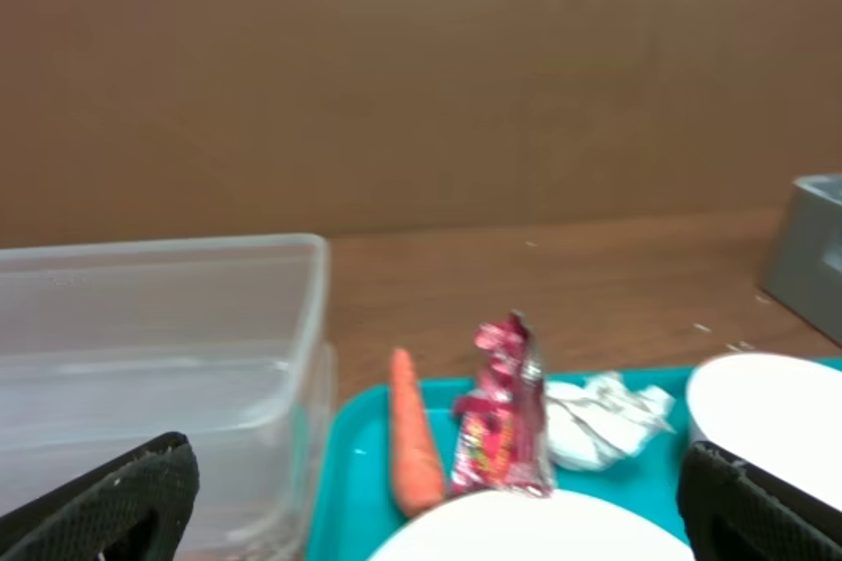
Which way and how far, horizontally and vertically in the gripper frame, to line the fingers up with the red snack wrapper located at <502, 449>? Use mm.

right: 38 millimeters, down: 146 millimeters

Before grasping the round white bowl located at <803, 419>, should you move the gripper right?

yes

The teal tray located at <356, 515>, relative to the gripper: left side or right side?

left

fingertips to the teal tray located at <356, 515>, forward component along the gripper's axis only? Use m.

0.122 meters

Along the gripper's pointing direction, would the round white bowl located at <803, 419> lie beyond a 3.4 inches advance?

yes

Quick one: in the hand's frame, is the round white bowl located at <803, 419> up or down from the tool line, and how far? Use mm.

down: 143 millimeters

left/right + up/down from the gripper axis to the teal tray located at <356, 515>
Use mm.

left: 45 millimeters, down: 165 millimeters

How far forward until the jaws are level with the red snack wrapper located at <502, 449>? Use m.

0.152 meters

